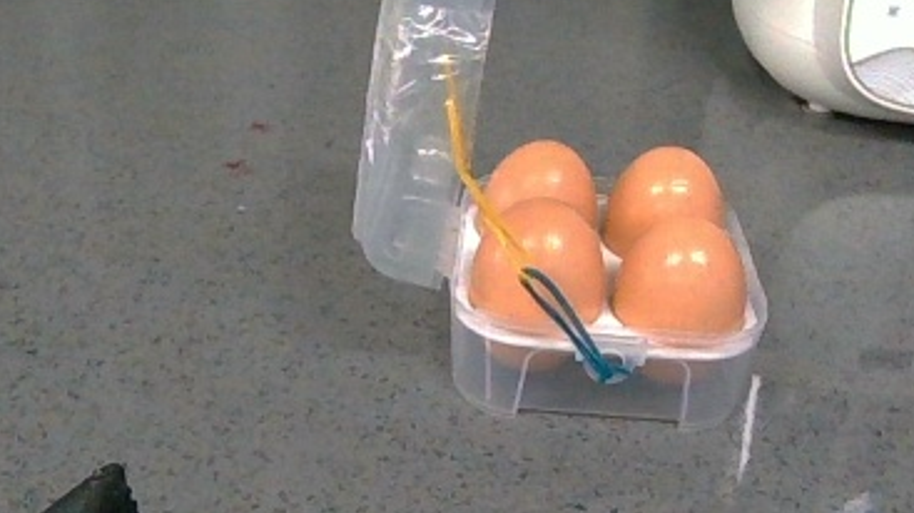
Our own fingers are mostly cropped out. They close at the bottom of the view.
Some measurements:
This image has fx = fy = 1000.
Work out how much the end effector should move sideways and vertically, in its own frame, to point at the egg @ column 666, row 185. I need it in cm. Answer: It's 6.2 cm right and 6.5 cm down in the gripper's frame.
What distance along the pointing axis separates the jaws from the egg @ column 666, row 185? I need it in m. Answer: Roughly 0.226 m.
